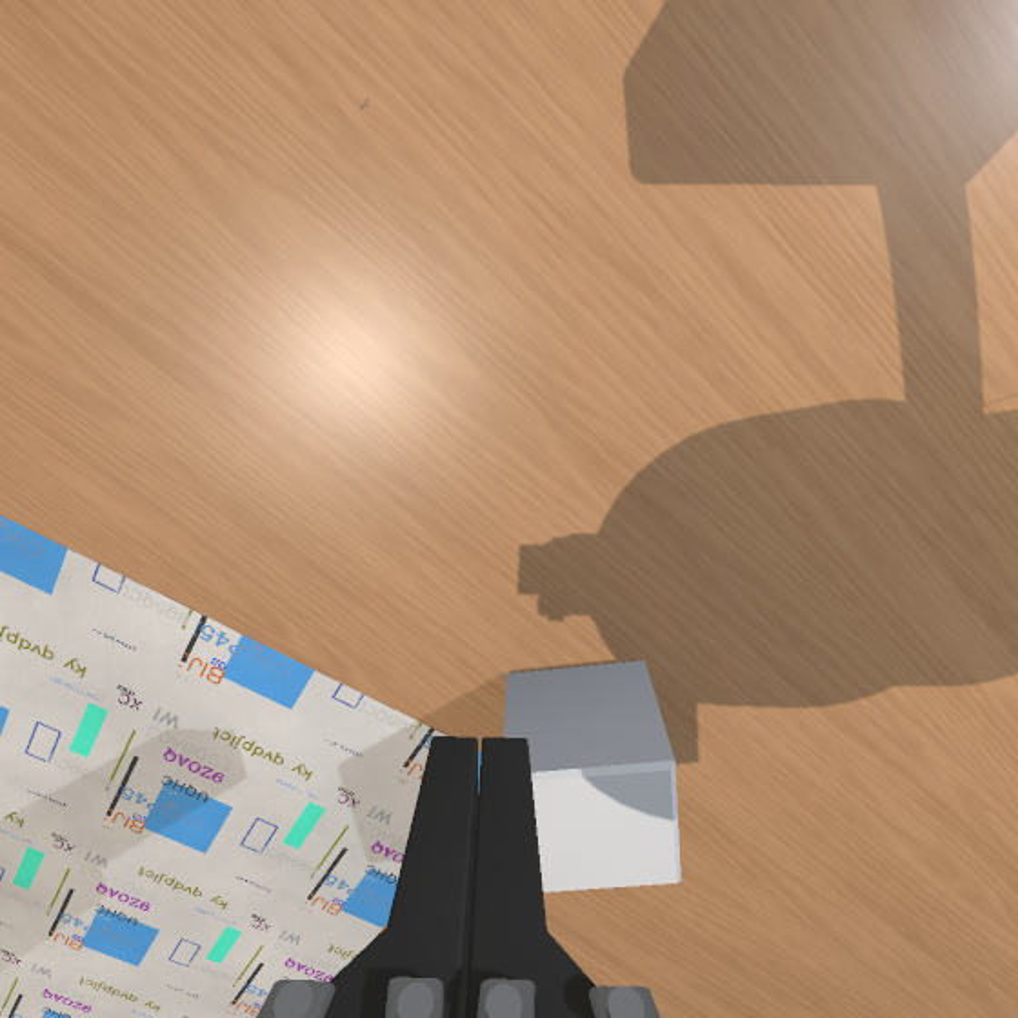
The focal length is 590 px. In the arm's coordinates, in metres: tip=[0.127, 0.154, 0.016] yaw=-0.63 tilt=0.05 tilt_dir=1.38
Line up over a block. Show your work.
Block: pixel (598, 775)
Going straight down, the gripper lands at: (496, 600)
Offset right in the image ≈ 0.029 m
Offset up in the image ≈ -0.025 m
Image right, in the arm's axes = (cos(yaw), sin(yaw)) = (cos(-0.63), sin(-0.63)) = (0.808, -0.589)
Image up, in the arm's axes = (-sin(yaw), cos(yaw)) = (0.589, 0.808)
Move = offset right × image right + offset up × image up = 0.029 × (0.808, -0.589) + (-0.025) × (0.589, 0.808) = (0.009, -0.037) m
Target = tip + move = (0.127, 0.154) + (0.009, -0.037) = (0.136, 0.117) m
Distance to move = √(0.009² + (-0.037)²) = 0.038 m
Lined up before moving (within 0.02 m)? 0.038 ≥ 0.02, so no
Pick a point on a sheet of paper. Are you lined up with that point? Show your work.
Sheet of paper: pixel (179, 802)
Going straight down, the gripper lands at: (496, 600)
Offset right in the image ≈ -0.116 m
Offset up in the image ≈ -0.090 m
Image right, in the arm's axes = (cos(yaw), sin(yaw)) = (cos(-0.63), sin(-0.63)) = (0.808, -0.589)
Image up, in the arm's axes = (-sin(yaw), cos(yaw)) = (0.589, 0.808)
Move = offset right × image right + offset up × image up = -0.116 × (0.808, -0.589) + (-0.090) × (0.589, 0.808) = (-0.147, -0.004) m
Target = tip + move = (0.127, 0.154) + (-0.147, -0.004) = (-0.020, 0.150) m
Distance to move = √((-0.147)² + (-0.004)²) = 0.147 m
Lined up (within 0.02 m)? 0.147 ≥ 0.02, so no
